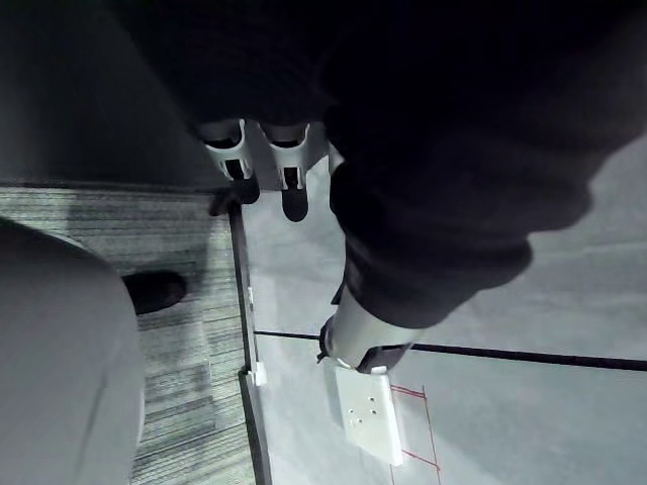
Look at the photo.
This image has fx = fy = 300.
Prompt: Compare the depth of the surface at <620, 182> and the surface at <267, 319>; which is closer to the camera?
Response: the surface at <620, 182>

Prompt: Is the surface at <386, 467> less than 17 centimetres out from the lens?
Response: no

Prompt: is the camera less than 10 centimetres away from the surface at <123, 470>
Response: no

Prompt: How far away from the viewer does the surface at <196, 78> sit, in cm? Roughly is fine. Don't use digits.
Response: eight centimetres

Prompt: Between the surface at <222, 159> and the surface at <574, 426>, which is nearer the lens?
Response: the surface at <222, 159>

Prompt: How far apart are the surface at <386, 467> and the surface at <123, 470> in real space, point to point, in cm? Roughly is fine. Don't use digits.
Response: twenty-five centimetres

